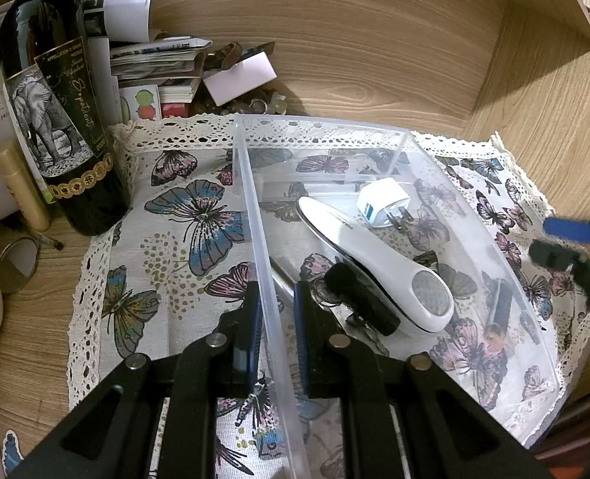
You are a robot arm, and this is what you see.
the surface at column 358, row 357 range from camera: 7 cm
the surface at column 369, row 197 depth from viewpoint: 22 cm
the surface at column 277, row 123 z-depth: 19 cm
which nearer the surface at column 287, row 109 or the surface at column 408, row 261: The surface at column 408, row 261
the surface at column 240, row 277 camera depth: 18 cm
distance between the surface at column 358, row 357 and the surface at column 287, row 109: 35 cm
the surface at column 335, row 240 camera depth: 19 cm
